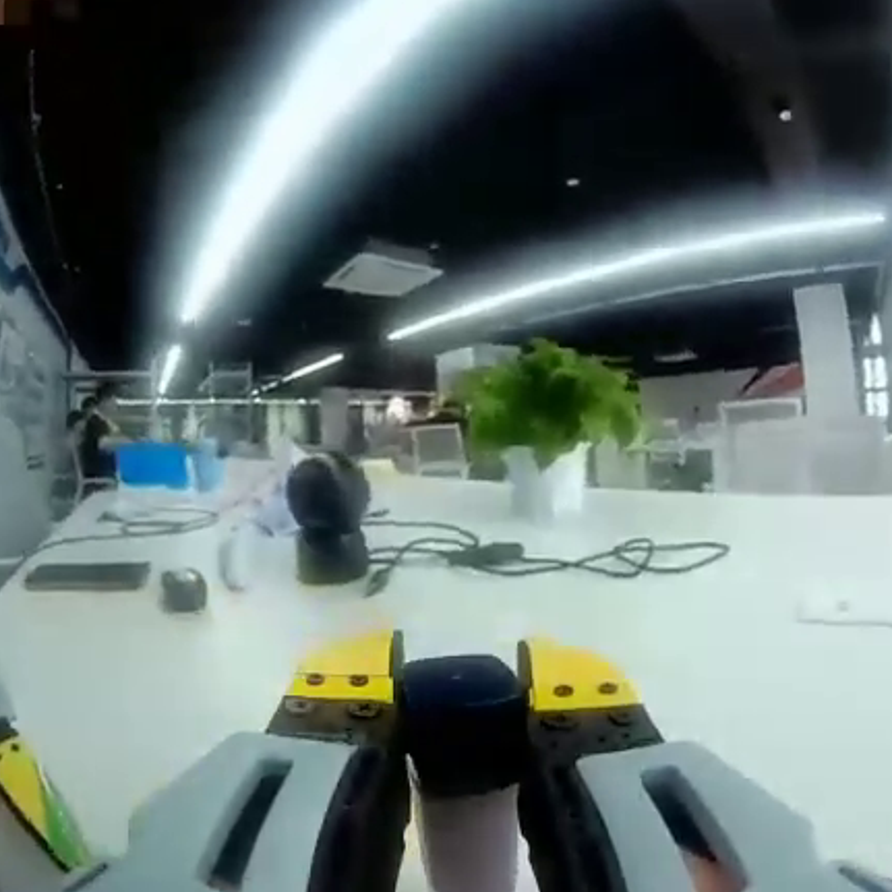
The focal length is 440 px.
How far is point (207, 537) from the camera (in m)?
0.582
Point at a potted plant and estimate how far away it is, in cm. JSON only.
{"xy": [545, 404], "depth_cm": 70.3}
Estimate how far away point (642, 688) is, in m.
0.210
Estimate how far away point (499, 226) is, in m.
3.233
